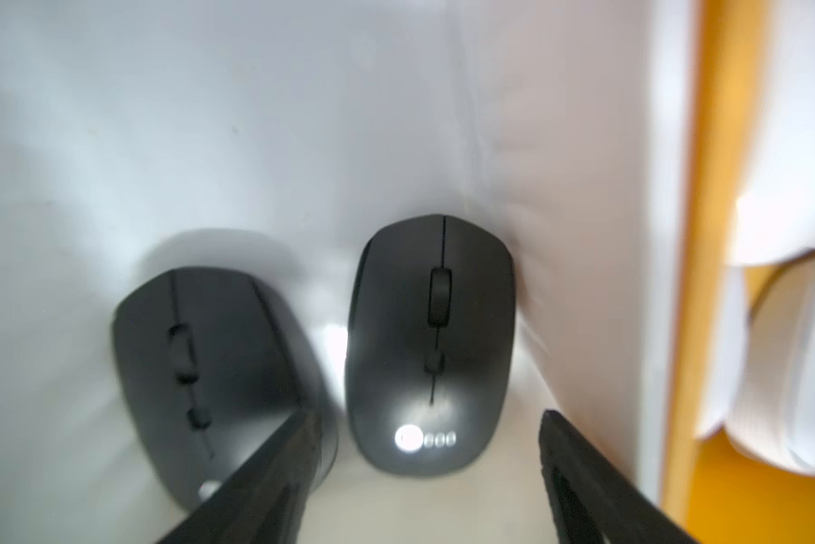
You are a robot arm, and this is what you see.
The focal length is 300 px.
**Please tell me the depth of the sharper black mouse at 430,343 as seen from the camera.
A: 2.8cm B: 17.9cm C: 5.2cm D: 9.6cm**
D: 9.6cm

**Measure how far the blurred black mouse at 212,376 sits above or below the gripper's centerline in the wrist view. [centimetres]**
up by 1.0cm

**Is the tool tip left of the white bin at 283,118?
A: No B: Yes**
A: No

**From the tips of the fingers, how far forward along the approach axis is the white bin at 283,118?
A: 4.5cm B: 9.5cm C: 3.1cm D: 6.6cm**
A: 4.5cm

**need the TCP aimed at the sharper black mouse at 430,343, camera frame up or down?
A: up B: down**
A: up

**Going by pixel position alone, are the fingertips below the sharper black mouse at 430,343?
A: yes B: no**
A: yes

